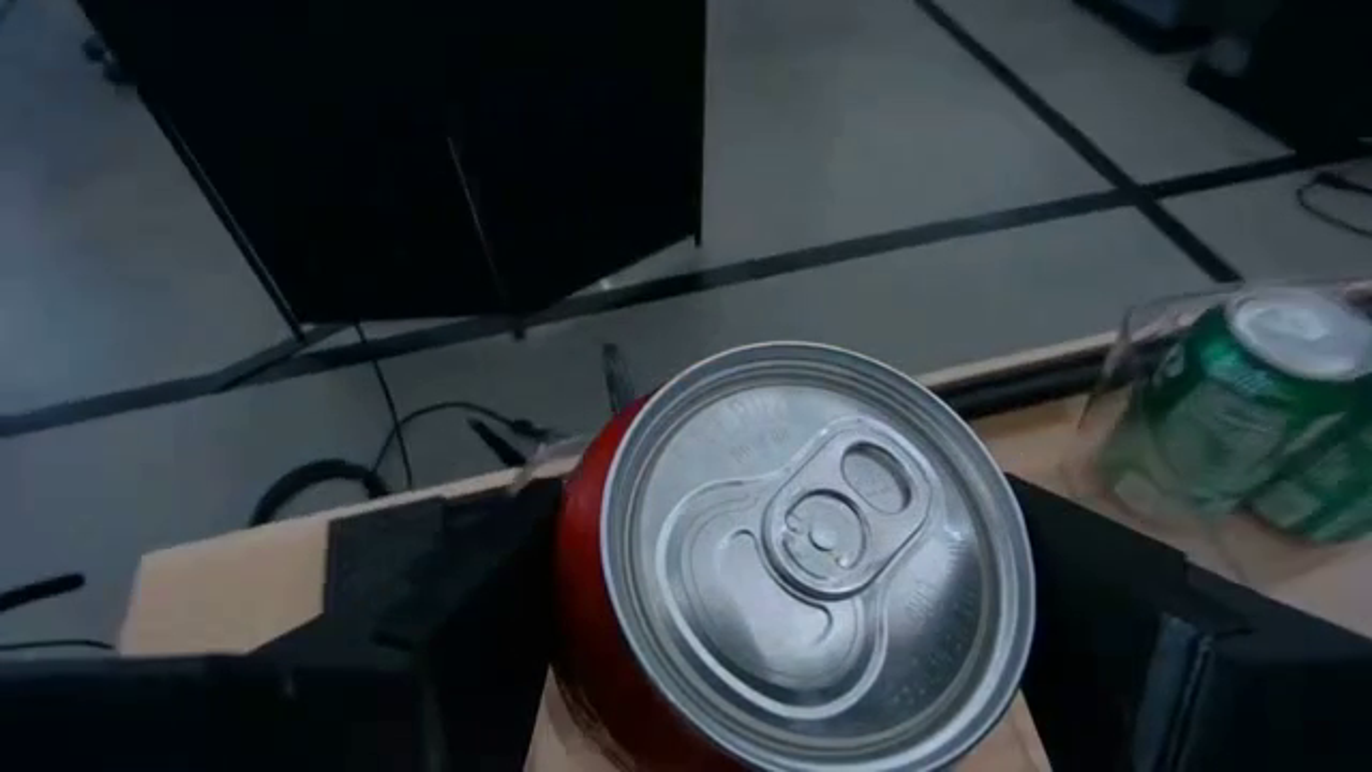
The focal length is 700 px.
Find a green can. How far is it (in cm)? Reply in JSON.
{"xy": [1250, 393], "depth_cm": 28.2}
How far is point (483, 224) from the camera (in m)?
1.493
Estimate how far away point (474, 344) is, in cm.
165.1
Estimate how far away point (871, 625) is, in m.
0.084
